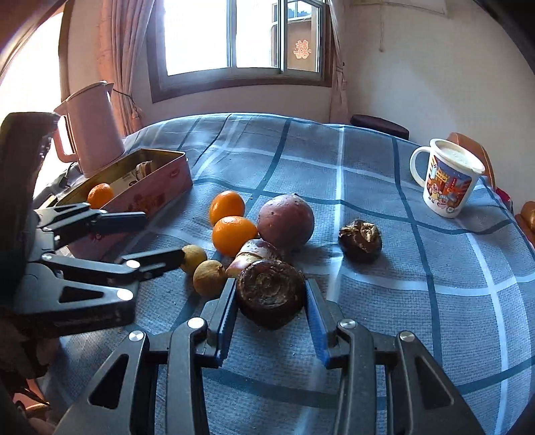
Prompt: Keeping the printed mug visible while masking the pink kettle, from which side of the image should a card slide in: right or left?
Response: left

Prompt: To centre the pink kettle in the frame, would a left or right pan of the camera help?
Response: left

Prompt: To slide the printed mug horizontally in the image until it touches the dark brown round fruit at 270,289, which way does the printed mug move, left or right?
Response: left

Prompt: Compared with the dark brown round fruit at 270,289, does the pink kettle need the focus ring turned more toward infinity?
Response: yes

